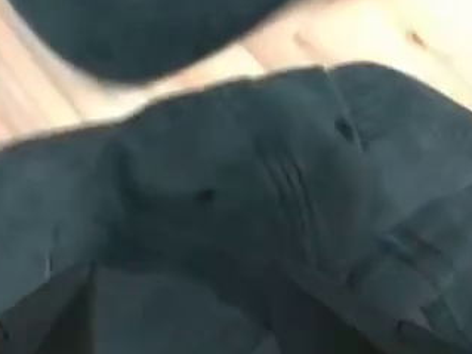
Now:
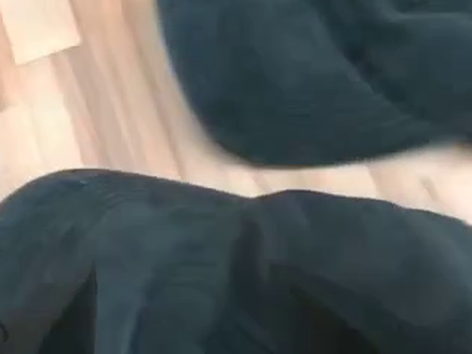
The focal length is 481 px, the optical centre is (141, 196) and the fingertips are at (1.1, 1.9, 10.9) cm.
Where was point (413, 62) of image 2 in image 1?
out of view
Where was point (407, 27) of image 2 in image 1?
out of view
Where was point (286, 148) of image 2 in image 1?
[159, 58]
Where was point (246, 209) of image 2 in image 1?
[117, 134]
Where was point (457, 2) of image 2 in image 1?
out of view
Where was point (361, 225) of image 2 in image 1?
[217, 113]
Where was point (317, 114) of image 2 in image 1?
[171, 17]
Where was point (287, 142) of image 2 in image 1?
[157, 52]
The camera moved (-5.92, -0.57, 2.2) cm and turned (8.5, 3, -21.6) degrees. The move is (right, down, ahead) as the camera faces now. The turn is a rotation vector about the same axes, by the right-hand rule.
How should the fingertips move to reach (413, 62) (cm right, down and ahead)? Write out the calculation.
In image 1: out of view, so can't triangulate
Depth by eye ~ 22.1 cm
Right of the camera = (x - centre x) * depth / focal length = (413 - 141) * 22.1 / 481 = 12.5 cm
Down from the camera = (y - centre y) * depth / focal length = (62 - 196) * 22.1 / 481 = -6.2 cm
Offset = (right, down, depth) - fingertips = (12.5, -6.2, 22.1) - (1.1, 1.9, 10.9) = (11.4, -8.1, 11.2) cm
Between the fingers? no
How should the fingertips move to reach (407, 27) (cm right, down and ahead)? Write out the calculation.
In image 1: out of view, so can't triangulate
Depth by eye ~ 21.5 cm
Right of the camera ~ 12.0 cm
Down from the camera ~ -7.7 cm
Offset = (right, down, depth) - fingertips = (12.0, -7.7, 21.5) - (1.1, 1.9, 10.9) = (10.9, -9.6, 10.6) cm
Between the fingers? no
